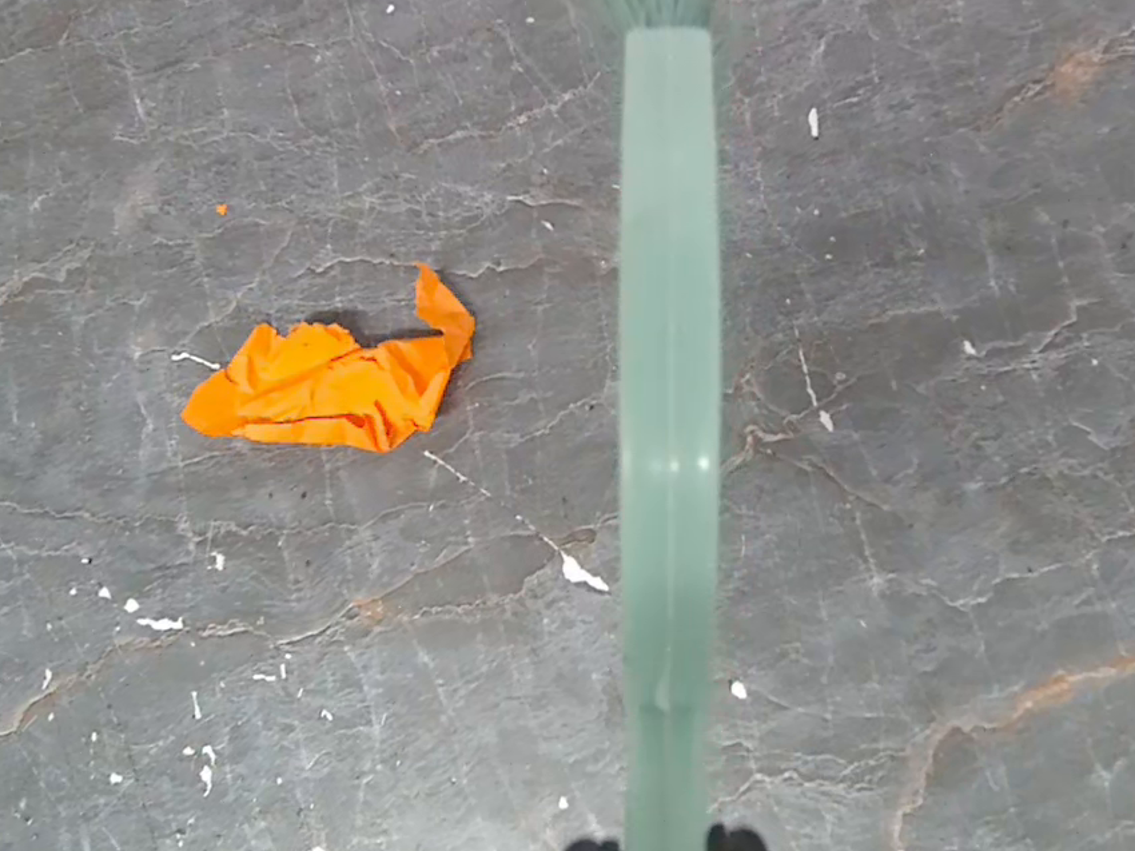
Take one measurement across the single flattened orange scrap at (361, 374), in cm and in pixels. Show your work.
Actual span ~ 8.6 cm
Edges: (203, 435), (475, 331)
Span in pixels = sqrt((475 - 203)**2 + (435 - 331)**2) = 291 px
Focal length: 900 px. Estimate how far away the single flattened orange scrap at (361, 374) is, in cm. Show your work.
Distance = focal length * actual span / span in pixels = 900 * 8.6 / 291 = 26.6 cm
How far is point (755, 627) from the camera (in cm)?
25.9
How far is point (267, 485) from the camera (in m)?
0.272
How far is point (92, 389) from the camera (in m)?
0.277
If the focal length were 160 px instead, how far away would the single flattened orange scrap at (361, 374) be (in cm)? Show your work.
Distance = focal length * actual span / span in pixels = 160 * 8.6 / 291 = 4.7 cm
